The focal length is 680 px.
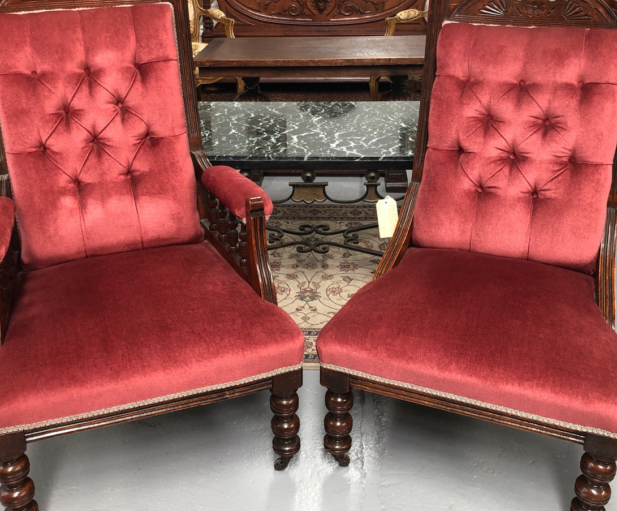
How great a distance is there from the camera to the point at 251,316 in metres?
1.60

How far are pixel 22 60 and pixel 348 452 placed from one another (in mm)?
1355

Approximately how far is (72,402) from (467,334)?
875 mm

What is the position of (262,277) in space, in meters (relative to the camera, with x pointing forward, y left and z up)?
(1.73, 0.12, -0.06)

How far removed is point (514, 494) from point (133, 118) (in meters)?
1.43

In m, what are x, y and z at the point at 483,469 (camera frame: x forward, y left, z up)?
(1.78, -0.46, -0.56)

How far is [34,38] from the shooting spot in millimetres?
1786

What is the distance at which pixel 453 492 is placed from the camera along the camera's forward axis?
1711 mm

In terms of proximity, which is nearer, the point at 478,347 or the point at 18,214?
the point at 478,347

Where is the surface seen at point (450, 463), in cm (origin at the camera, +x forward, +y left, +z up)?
(180, -38, -55)

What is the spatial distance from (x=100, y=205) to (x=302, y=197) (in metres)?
1.08

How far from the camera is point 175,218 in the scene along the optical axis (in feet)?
6.42

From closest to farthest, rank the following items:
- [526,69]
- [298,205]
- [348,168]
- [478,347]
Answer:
1. [478,347]
2. [526,69]
3. [348,168]
4. [298,205]

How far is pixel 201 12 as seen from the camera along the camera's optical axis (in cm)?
478

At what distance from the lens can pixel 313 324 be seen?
2.37m

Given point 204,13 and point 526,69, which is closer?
point 526,69

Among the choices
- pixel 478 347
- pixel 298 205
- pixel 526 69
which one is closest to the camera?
pixel 478 347

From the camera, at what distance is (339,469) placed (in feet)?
5.83

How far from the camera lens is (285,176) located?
3.58 meters

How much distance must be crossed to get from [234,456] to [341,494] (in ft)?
1.01

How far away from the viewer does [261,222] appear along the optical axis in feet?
5.59

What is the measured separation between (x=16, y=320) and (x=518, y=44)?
57.8 inches

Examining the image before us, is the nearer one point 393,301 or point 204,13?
point 393,301
